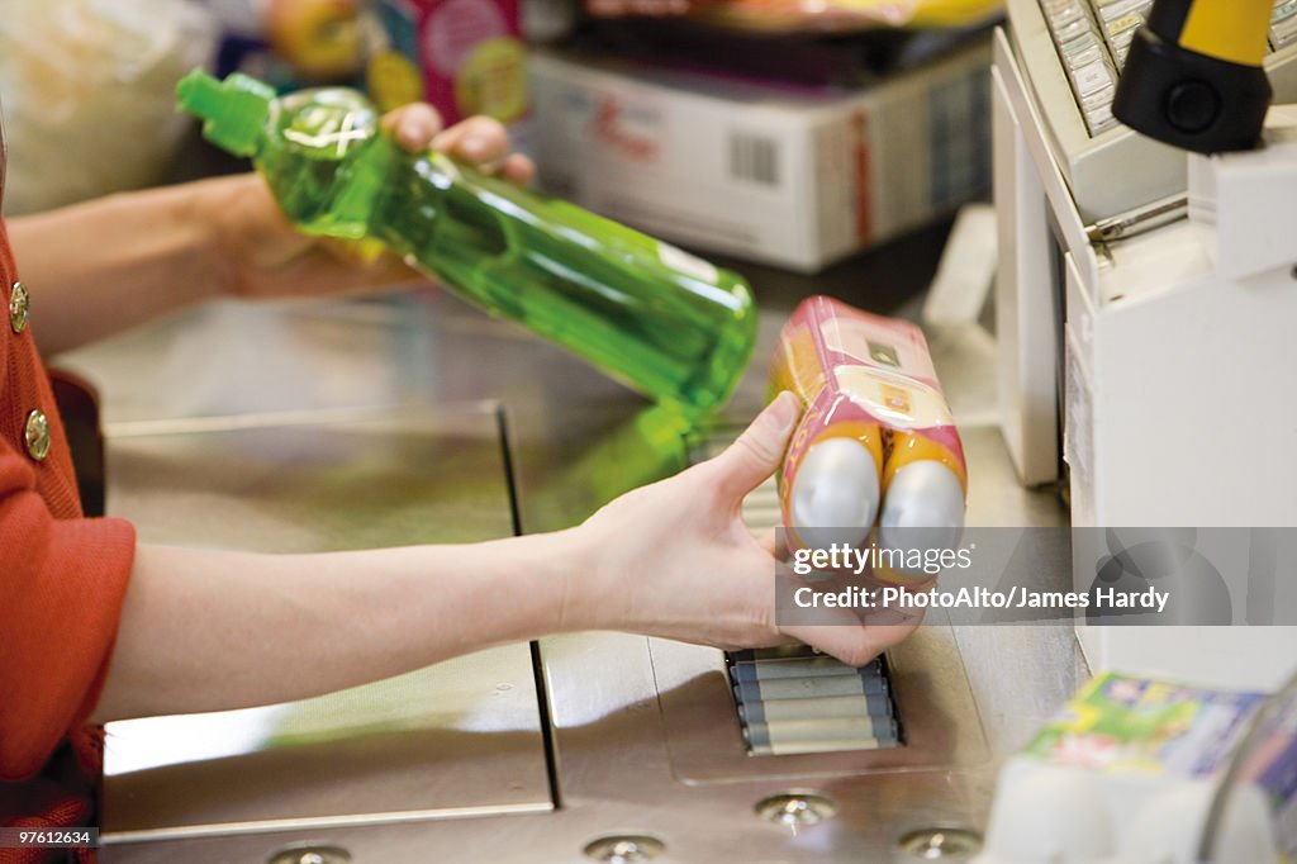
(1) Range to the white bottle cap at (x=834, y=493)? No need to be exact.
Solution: The white bottle cap at (x=834, y=493) sits about 36 in away.
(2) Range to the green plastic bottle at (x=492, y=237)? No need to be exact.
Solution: The green plastic bottle at (x=492, y=237) sits about 47 in away.
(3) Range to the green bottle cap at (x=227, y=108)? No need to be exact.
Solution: The green bottle cap at (x=227, y=108) sits about 46 in away.
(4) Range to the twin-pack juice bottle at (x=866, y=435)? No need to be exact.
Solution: The twin-pack juice bottle at (x=866, y=435) sits about 37 in away.
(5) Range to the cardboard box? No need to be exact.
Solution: The cardboard box sits about 53 in away.
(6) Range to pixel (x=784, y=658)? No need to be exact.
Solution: Pixel (x=784, y=658) sits about 39 in away.
